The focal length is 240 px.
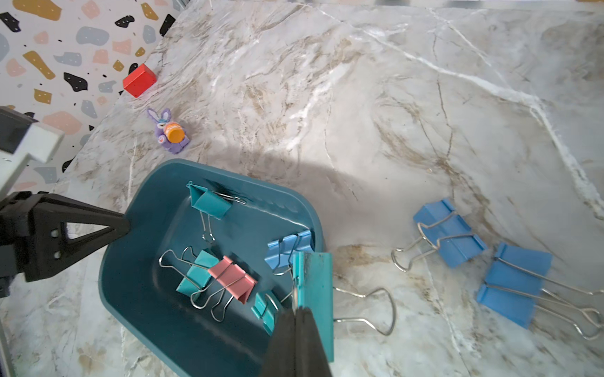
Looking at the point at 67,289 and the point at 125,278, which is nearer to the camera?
the point at 125,278

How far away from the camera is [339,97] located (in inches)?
12.45

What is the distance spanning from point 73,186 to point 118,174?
13.1 cm

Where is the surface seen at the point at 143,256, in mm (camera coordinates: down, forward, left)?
(82, 298, 204)

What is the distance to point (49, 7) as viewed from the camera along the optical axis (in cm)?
44.0

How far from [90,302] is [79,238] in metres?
0.143

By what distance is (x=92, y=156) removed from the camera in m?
0.474

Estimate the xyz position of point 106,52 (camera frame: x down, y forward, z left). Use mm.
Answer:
(-293, 530, 452)

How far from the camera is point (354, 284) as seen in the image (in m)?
0.231

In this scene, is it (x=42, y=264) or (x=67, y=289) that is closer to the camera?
(x=42, y=264)

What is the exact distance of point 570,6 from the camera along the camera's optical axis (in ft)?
0.860

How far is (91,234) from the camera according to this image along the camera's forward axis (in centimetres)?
26.0

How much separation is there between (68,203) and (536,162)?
17.98 inches

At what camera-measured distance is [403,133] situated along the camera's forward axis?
26.8 cm

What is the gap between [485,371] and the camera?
181 mm

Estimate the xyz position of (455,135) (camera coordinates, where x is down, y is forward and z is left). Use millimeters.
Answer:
(-52, 249, -159)

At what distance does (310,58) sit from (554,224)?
33.1cm

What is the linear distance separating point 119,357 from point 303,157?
1.072 feet

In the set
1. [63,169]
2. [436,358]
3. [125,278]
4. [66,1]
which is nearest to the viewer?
[436,358]

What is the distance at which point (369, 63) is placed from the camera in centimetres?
31.9

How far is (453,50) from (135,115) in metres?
0.554

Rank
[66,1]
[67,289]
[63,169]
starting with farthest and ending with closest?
[63,169], [66,1], [67,289]

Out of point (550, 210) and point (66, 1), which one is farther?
point (66, 1)
